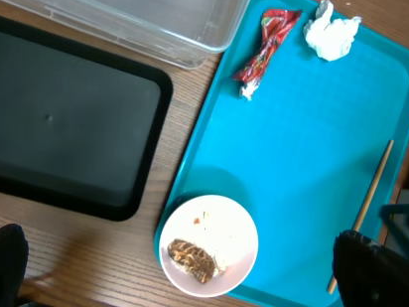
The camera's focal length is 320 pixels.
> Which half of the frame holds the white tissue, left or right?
right
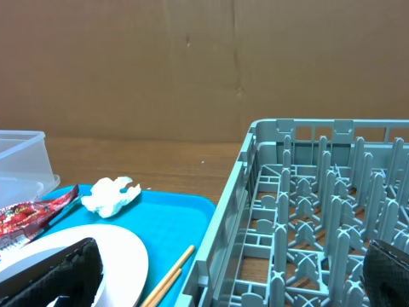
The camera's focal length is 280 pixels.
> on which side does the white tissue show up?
left
